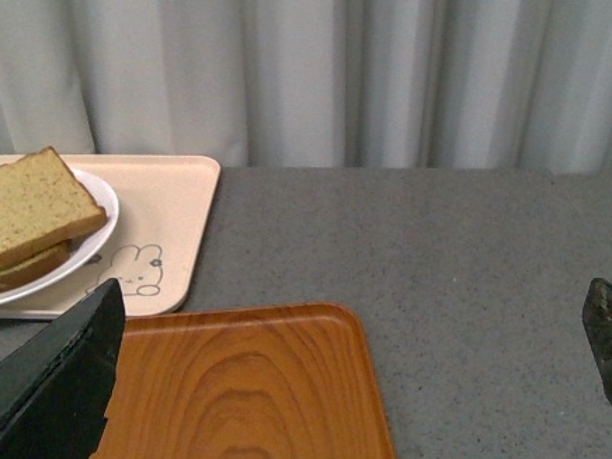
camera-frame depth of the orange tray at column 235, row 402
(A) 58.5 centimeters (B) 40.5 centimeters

(B)

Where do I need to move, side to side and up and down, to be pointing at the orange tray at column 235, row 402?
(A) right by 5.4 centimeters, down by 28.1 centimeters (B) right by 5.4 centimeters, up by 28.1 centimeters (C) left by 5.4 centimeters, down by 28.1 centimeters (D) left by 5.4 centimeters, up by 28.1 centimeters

(C)

